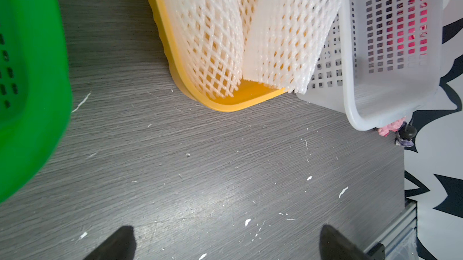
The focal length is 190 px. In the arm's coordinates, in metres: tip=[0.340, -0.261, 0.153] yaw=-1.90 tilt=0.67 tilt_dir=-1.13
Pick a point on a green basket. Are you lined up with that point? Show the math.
Green basket: at (6, 86)
Going straight down, the gripper lands at: (162, 175)
Error right in the image ≈ -0.117 m
Error up in the image ≈ 0.080 m
Image right, in the arm's axes = (cos(yaw), sin(yaw)) = (cos(-1.90), sin(-1.90)) = (-0.323, -0.946)
Image up, in the arm's axes = (-sin(yaw), cos(yaw)) = (0.946, -0.323)
Move = error right × image right + error up × image up = -0.117 × (-0.323, -0.946) + 0.080 × (0.946, -0.323) = (0.113, 0.085) m
New position = tip + move = (0.340, -0.261) + (0.113, 0.085) = (0.453, -0.176) m
Length of the move = √(0.113² + 0.085²) = 0.141 m
Lined up (within 0.02 m)? 0.141 ≥ 0.02, so no
